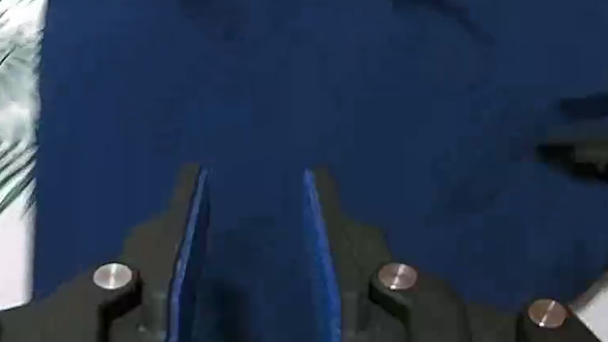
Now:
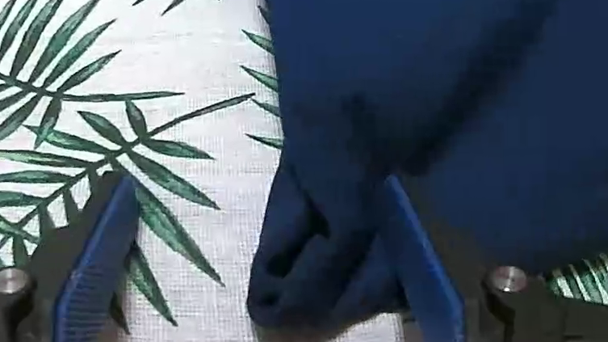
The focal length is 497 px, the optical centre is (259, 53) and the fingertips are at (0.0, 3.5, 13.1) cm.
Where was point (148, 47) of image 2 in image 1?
out of view
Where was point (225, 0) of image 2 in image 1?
[30, 214]
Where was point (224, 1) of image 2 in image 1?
[29, 215]
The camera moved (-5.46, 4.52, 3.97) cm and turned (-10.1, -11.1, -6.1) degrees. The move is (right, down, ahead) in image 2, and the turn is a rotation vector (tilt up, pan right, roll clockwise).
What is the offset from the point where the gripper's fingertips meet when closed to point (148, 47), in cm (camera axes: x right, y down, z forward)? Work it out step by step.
In image 1: out of view, so can't triangulate
Estimated depth ≈ 16.8 cm
Right of the camera = (x - centre x) · depth / focal length = (148 - 259) · 16.8 / 497 = -3.8 cm
Down from the camera = (y - centre y) · depth / focal length = (47 - 53) · 16.8 / 497 = -0.2 cm
From the fingertips = (right, down, depth) - fingertips = (-3.8, -0.2, 16.8) - (0.0, 3.5, 13.1) = (-3.8, -3.7, 3.7) cm
Would closing now pinch that exact spot? no
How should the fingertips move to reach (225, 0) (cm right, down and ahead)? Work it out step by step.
In image 1: (30, 214)
Lens distortion: too large to triangulate
Estimated depth ≈ 18.5 cm
Right of the camera = (x - centre x) · depth / focal length = (225 - 259) · 18.5 / 497 = -1.3 cm
Down from the camera = (y - centre y) · depth / focal length = (0 - 53) · 18.5 / 497 = -2.0 cm
From the fingertips = (right, down, depth) - fingertips = (-1.3, -2.0, 18.5) - (0.0, 3.5, 13.1) = (-1.3, -5.5, 5.4) cm
Would closing now pinch that exact spot? no
